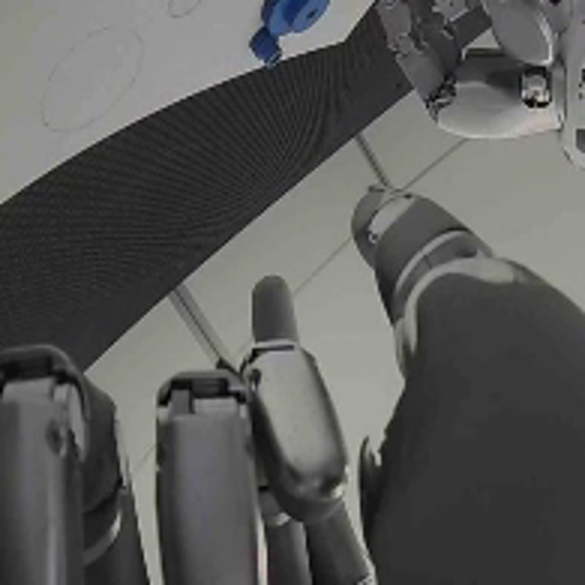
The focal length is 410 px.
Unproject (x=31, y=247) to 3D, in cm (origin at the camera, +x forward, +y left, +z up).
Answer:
(31.2, 22.1, 3.6)

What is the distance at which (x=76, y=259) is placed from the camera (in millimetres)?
407

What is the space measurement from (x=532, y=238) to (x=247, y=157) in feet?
2.948

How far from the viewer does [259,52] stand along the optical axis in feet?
1.025

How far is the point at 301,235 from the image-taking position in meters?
1.322

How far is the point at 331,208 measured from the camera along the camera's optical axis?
4.262ft

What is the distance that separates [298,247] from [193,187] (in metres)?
0.799

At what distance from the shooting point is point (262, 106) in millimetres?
486

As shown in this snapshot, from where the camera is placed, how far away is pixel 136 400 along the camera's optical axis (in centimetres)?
127.6

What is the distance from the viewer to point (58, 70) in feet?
0.617

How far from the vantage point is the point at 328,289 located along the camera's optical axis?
1261 millimetres

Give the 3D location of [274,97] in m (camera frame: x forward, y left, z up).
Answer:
(0.488, 0.027, 0.193)

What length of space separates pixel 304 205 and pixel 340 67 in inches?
29.63

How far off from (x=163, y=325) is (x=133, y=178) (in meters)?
1.033

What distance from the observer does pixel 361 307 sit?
1203mm

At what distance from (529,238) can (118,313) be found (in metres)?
1.087

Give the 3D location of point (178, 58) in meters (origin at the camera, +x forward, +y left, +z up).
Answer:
(0.265, 0.082, 0.129)
